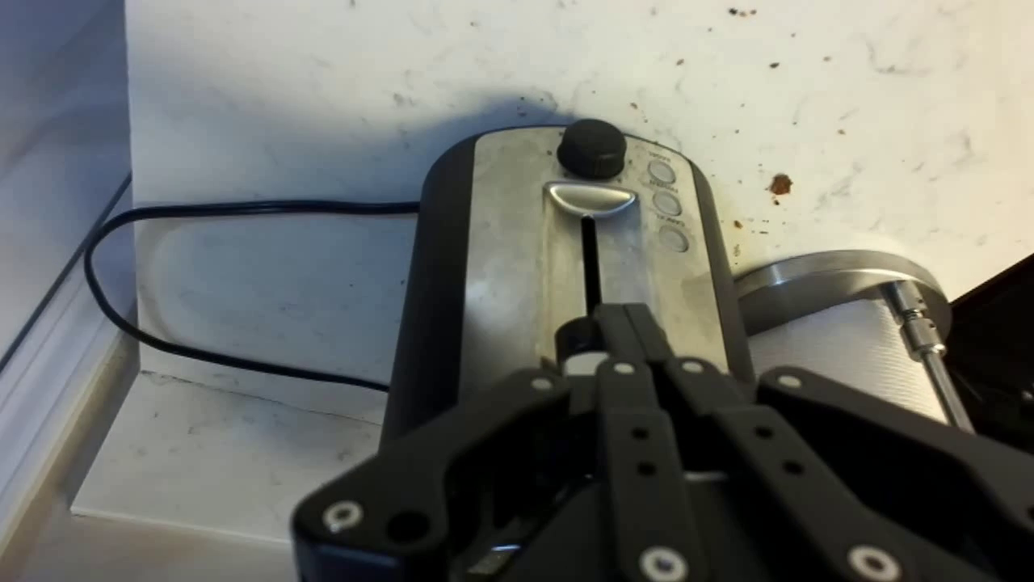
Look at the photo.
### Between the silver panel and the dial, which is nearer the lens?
the silver panel

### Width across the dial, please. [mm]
approximately 27 millimeters

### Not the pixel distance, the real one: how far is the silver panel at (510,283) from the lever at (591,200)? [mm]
approximately 55 millimeters

